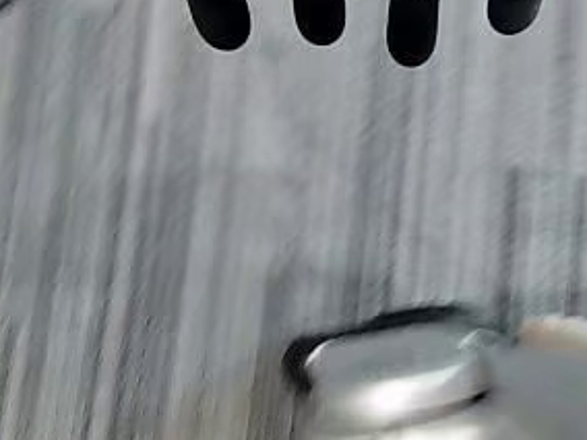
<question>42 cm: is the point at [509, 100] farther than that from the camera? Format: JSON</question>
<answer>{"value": true}</answer>
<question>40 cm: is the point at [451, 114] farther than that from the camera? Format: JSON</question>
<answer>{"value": true}</answer>
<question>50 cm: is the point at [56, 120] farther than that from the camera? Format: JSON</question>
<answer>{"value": true}</answer>
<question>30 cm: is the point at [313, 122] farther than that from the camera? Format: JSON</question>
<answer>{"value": true}</answer>
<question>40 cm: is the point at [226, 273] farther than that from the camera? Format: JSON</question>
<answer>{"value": true}</answer>
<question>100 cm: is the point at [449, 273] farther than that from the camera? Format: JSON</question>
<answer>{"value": false}</answer>
